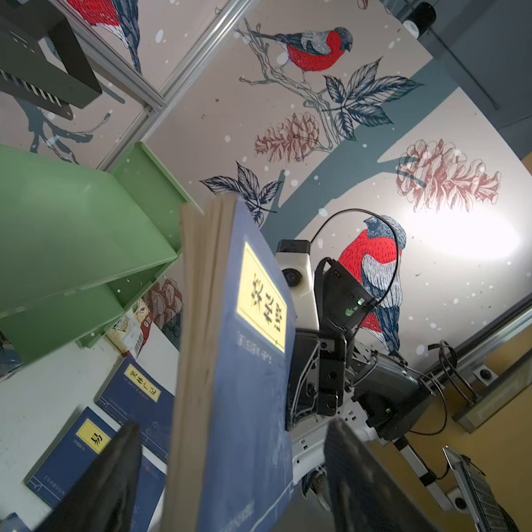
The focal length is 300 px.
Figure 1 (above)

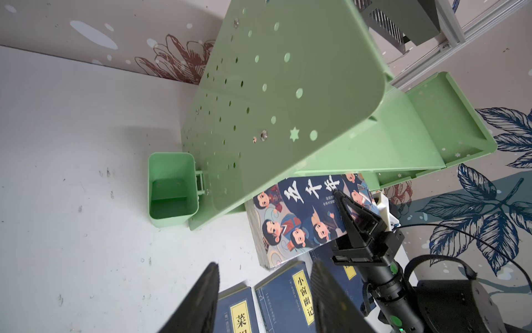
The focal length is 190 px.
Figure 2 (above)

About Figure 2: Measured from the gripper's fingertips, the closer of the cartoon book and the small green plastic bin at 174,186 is the cartoon book.
